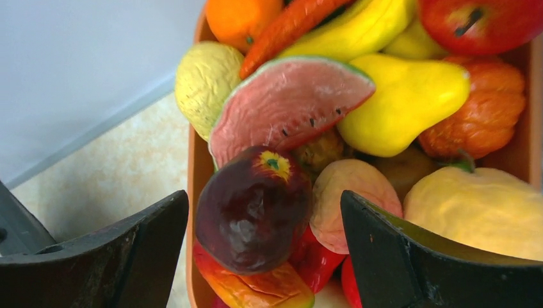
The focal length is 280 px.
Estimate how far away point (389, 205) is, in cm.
17.2
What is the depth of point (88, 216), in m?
0.60
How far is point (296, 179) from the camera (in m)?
0.16
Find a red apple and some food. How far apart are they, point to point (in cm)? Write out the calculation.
Red apple: at (478, 27), depth ≈ 15.7 cm
Food: at (253, 210), depth ≈ 14.8 cm
Difference in the image plane ≈ 16.4 cm
Depth difference = 15.7 − 14.8 = 0.9 cm
Distance = √(difference in the image plane² + depth difference²) = √(16.4² + 0.9²) = 16.4 cm
